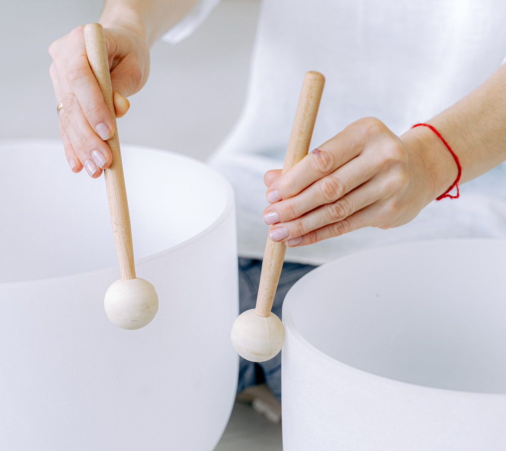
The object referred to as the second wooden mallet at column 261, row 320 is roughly 0.204 m long.
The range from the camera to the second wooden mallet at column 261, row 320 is 0.555 m.
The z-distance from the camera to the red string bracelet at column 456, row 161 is 0.602 m.
